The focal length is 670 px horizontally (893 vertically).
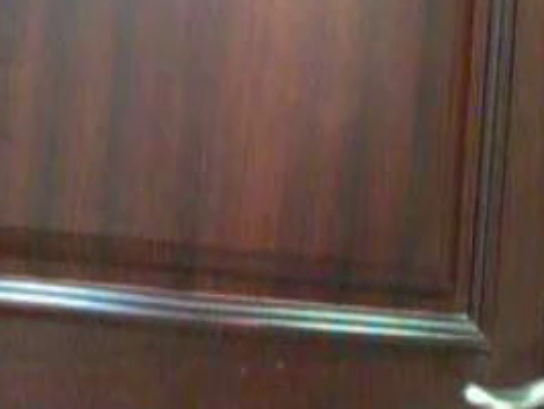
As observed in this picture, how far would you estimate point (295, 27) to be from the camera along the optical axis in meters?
0.501

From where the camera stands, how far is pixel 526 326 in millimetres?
510

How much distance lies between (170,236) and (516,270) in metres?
0.265

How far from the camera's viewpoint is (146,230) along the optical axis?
49.6 cm

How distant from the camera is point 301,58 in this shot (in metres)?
0.501

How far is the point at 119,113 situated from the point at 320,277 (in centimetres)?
17.5

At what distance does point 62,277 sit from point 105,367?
59mm

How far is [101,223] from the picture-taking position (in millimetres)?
494

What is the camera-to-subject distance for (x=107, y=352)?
1.618 feet

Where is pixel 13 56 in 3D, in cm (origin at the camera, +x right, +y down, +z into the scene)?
(-18.8, -8.1, 49.0)

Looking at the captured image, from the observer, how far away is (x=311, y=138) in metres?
0.502

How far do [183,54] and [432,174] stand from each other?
20.0 centimetres

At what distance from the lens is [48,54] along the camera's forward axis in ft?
1.612

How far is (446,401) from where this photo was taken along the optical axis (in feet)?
1.662

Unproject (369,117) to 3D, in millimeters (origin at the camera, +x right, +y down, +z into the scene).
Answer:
(74, -50, 504)

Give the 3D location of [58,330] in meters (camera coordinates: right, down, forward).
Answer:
(-0.156, 0.069, 0.491)

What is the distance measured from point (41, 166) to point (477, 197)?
327 millimetres

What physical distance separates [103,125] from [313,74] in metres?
0.159
